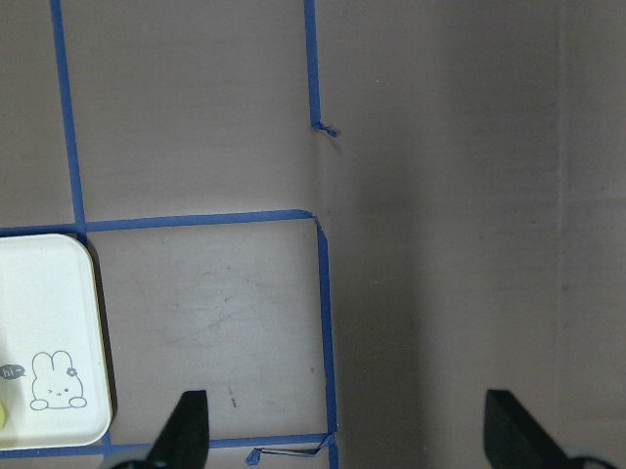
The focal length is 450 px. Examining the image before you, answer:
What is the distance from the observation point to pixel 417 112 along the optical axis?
44.0cm

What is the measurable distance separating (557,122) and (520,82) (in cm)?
5.3

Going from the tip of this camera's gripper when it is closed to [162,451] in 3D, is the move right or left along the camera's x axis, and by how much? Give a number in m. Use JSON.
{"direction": "left", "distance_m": 0.050}

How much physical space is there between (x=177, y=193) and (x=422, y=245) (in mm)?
249

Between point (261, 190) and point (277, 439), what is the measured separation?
263mm

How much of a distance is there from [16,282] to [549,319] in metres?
0.544

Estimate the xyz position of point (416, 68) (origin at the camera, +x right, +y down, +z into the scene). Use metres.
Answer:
(0.097, -0.161, 0.435)

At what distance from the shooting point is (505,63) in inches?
17.15

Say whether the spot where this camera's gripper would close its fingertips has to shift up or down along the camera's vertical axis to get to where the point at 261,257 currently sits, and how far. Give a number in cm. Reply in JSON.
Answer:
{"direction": "up", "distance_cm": 3.6}

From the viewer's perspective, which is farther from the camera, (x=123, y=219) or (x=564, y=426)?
(x=564, y=426)

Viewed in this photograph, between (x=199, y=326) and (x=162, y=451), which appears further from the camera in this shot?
(x=199, y=326)

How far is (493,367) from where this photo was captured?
18.60 inches

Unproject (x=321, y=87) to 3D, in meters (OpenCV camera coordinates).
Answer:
(0.006, -0.144, 0.437)

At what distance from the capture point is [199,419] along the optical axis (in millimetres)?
133

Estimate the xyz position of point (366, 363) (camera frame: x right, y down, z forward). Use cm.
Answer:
(5.3, 13.3, 47.1)

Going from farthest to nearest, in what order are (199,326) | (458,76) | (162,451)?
(199,326) → (458,76) → (162,451)

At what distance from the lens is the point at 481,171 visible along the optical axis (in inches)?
17.63

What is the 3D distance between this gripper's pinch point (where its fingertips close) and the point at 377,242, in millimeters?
304

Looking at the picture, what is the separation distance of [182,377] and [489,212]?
356mm

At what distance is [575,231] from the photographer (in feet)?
1.495

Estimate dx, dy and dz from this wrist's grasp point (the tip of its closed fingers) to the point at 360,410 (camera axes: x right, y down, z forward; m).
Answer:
(0.035, 0.126, 0.317)

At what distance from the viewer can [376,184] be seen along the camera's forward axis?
17.65 inches

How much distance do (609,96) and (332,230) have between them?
0.986 feet

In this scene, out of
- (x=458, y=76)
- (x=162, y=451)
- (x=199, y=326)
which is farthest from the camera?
(x=199, y=326)

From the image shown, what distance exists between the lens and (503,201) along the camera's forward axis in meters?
0.451

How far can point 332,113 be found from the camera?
0.440 m

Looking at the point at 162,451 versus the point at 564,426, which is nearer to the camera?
the point at 162,451
